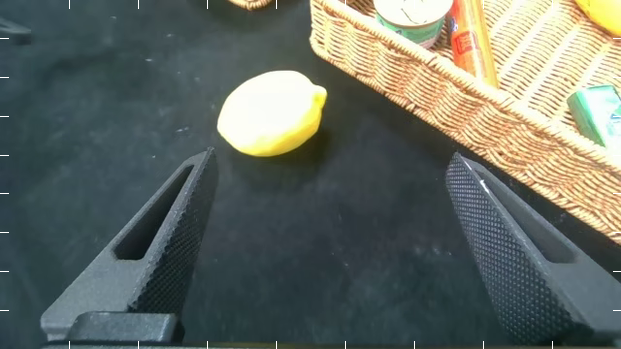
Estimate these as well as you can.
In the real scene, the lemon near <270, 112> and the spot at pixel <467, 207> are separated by 164 mm, point to point.
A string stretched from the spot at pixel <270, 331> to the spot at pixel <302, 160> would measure 135 mm.
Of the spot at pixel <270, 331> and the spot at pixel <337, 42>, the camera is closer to the spot at pixel <270, 331>.
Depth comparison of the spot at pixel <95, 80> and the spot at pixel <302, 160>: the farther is the spot at pixel <95, 80>.
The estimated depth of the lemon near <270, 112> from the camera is 239 mm.
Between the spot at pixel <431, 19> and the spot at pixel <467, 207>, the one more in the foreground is the spot at pixel <467, 207>.
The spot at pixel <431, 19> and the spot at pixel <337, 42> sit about 80 mm from each other.
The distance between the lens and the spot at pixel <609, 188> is 197 mm.
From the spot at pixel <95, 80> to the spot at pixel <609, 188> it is 447 mm.
